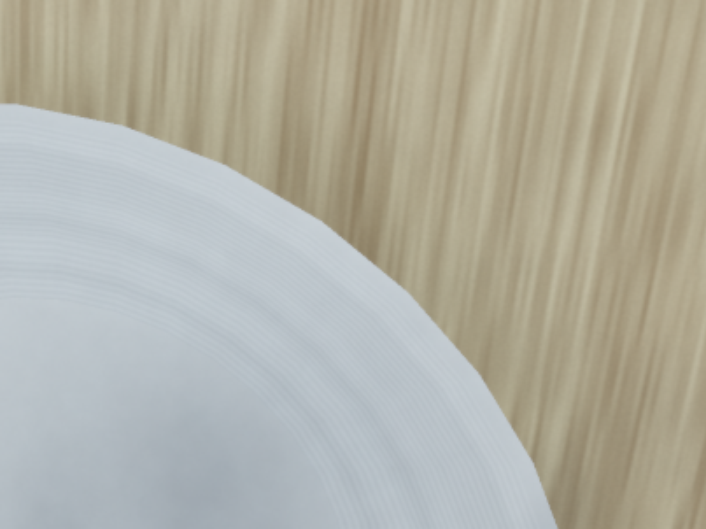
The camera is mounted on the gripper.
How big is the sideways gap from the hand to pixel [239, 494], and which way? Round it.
left 2 cm
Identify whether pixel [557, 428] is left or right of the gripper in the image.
right
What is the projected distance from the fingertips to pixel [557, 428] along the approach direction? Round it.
roughly 6 cm
